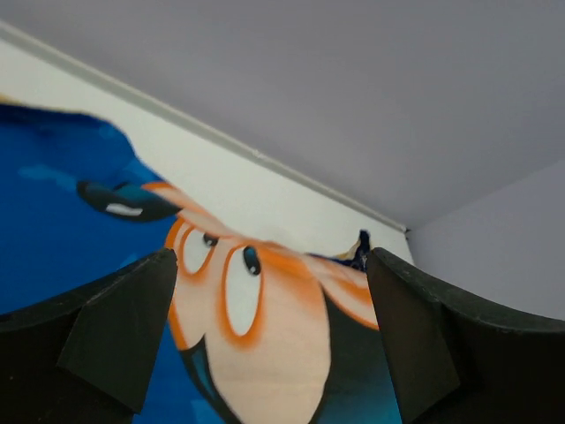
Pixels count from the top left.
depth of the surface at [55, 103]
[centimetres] 41.4
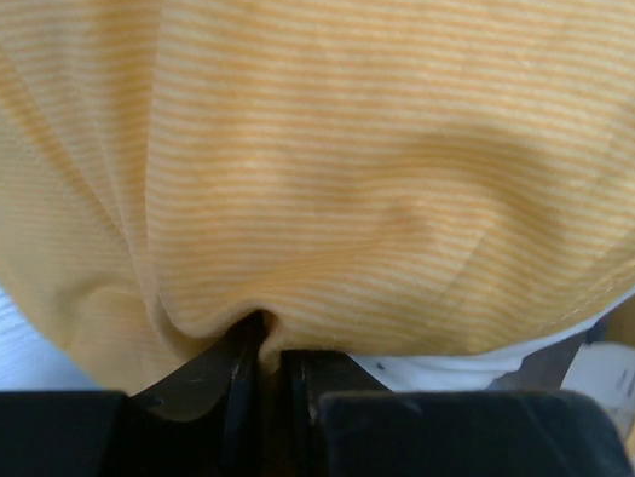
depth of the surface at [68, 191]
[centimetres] 12.7
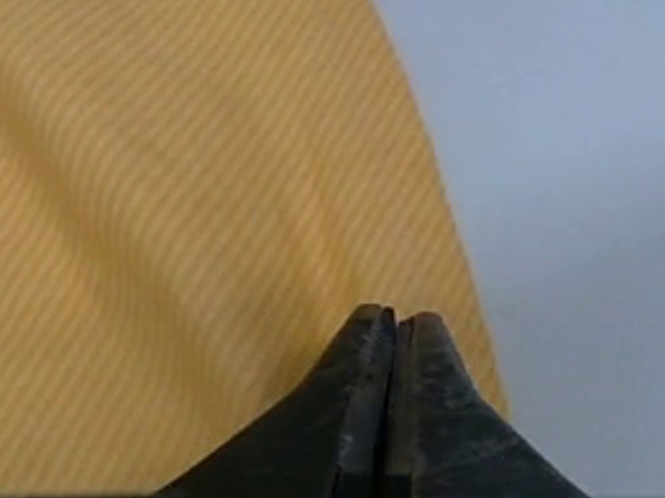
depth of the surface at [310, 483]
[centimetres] 8.3
